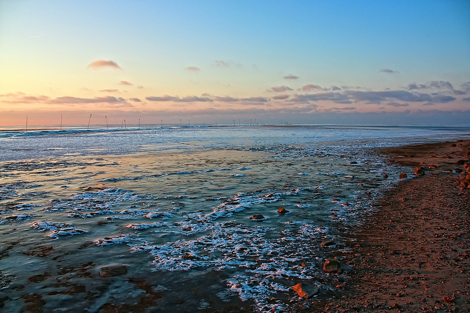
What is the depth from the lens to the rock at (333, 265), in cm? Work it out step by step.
Edge pixels: (323, 265), (341, 265)
True size across the line of sight ~ 29.5 cm
Size in pixels = 341 - 323 = 18 px
Focal length ~ 300 px
Distance = focal length * true size / size in pixels = 300 * 29.5 / 18 = 491.7 cm
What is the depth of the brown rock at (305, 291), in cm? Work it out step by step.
Edge pixels: (292, 286), (317, 293)
True size across the line of sight ~ 36.2 cm
Size in pixels = sqrt((317 - 292)**2 + (293 - 286)**2) = 26 px
Distance = focal length * true size / size in pixels = 300 * 36.2 / 26 = 417.7 cm
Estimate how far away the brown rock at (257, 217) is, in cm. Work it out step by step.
Edge pixels: (249, 218), (263, 216)
True size across the line of sight ~ 37.7 cm
Size in pixels = sqrt((263 - 249)**2 + (218 - 216)**2) = 14 px
Distance = focal length * true size / size in pixels = 300 * 37.7 / 14 = 807.9 cm
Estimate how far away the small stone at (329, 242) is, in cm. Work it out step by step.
Edge pixels: (321, 242), (335, 242)
True size across the line of sight ~ 29.3 cm
Size in pixels = 335 - 321 = 14 px
Distance = focal length * true size / size in pixels = 300 * 29.3 / 14 = 627.9 cm
